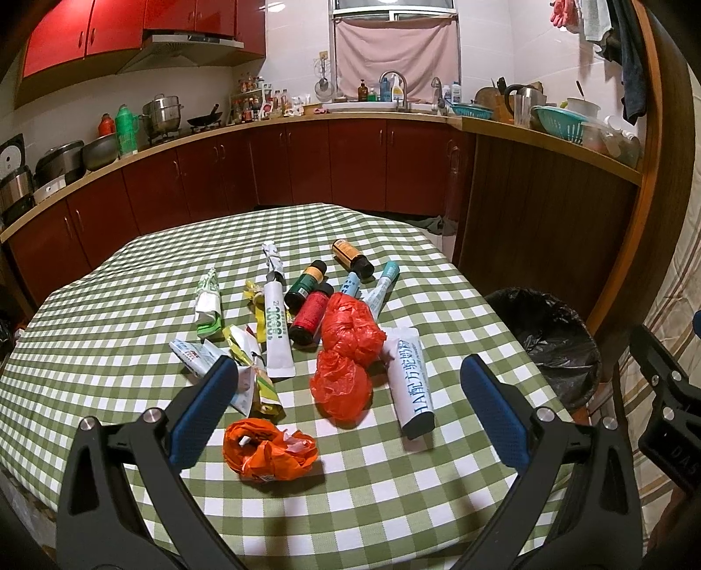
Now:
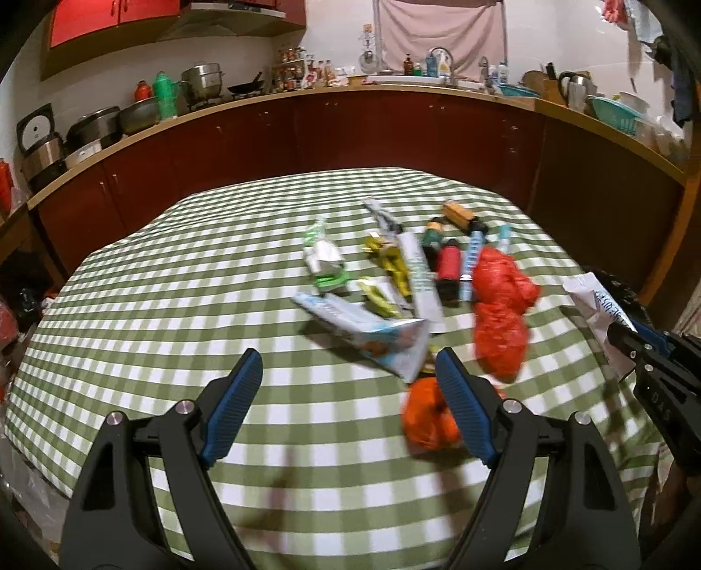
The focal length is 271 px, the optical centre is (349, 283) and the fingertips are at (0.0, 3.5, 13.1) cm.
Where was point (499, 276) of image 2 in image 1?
[338, 324]
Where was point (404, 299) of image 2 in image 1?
[259, 345]
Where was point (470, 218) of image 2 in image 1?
[354, 257]
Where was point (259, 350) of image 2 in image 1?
[153, 385]
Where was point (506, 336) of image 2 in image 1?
[330, 385]
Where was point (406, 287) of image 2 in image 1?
[264, 334]
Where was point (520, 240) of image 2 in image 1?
[410, 275]
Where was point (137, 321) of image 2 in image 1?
[79, 357]
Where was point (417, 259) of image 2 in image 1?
[274, 308]
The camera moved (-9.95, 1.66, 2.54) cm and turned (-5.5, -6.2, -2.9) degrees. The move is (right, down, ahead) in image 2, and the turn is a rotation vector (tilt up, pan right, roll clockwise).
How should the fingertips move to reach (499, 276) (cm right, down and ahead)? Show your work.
Same point in image 1: (338, 324)
Lens distortion: too large to triangulate
Depth ≈ 18.0 cm
Right of the camera ≈ 11.2 cm
Down from the camera ≈ -0.6 cm
From the fingertips = (right, down, depth) − fingertips = (11.2, -0.6, 18.0) − (0.0, 3.5, 13.1) = (11.2, -4.1, 4.9) cm
Between the fingers? no
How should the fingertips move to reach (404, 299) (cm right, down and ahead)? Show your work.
Same point in image 1: (259, 345)
Lens distortion: small
With the camera's turn undone = (259, 345) rotated by (5.5, 6.2, 2.9) degrees = (290, 313)
Shift in x = 290 − 404 = -114 px
Pixels from centre = 290 − 349 = -59 px
Depth = (focal length × move right − pixels from centre × move ahead) / shift = (271 × (-9.95) − (-59) × 2.54) / (-114) = (-2696.45 − (-149.86)) / (-114) = -2546.59 / (-114) = 22.3 cm
Right of the camera = (x − centre x) × depth / focal length = (404 − 349) × 22.3 / 271 = 4.5 cm
Down from the camera = (y − centre y) × depth / focal length = (299 − 283) × 22.3 / 271 = 1.3 cm
From the fingertips = (right, down, depth) − fingertips = (4.5, 1.3, 22.3) − (0.0, 3.5, 13.1) = (4.5, -2.2, 9.2) cm
Between the fingers? no
